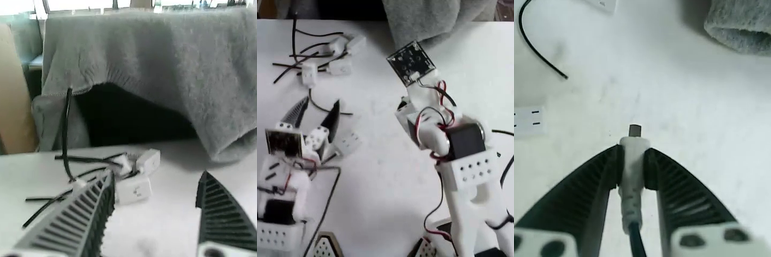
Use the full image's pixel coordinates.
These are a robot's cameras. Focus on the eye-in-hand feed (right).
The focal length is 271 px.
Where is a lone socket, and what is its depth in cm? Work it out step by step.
Location: (518, 121)
Edge pixels: (517, 108), (519, 137)
Size in the image = sqrt((519 - 517)**2 + (137 - 108)**2) = 29 px
Actual size ~ 3.0 cm
Distance from the camera = focal length * actual size / size in the image = 271 * 3.0 / 29 = 28.0 cm
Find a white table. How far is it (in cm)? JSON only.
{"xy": [736, 119], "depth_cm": 34.0}
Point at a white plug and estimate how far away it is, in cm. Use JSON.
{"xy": [632, 169], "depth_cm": 13.0}
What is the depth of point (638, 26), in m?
0.34
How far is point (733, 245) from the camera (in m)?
0.07
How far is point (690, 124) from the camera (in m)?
0.32
